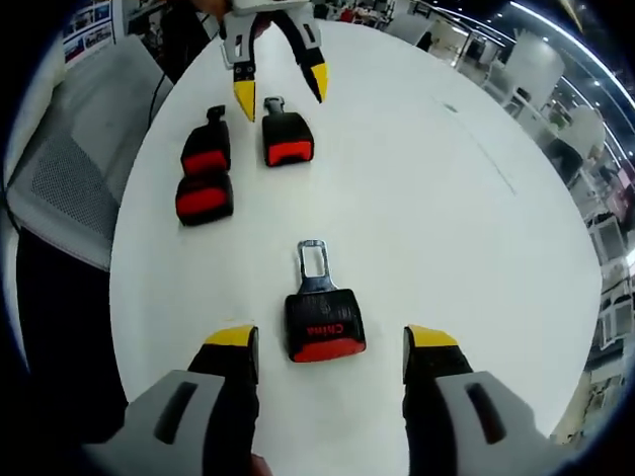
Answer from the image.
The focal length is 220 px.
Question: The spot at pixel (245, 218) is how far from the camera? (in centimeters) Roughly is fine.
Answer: 20 cm

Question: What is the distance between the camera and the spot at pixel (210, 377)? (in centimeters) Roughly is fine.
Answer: 6 cm

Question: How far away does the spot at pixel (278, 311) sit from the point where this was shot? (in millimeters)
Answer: 157 mm

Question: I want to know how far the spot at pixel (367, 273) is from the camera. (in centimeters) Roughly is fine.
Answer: 18 cm

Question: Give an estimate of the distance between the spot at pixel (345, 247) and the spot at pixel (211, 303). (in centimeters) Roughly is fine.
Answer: 13 cm

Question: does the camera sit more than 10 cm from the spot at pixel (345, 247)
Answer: yes

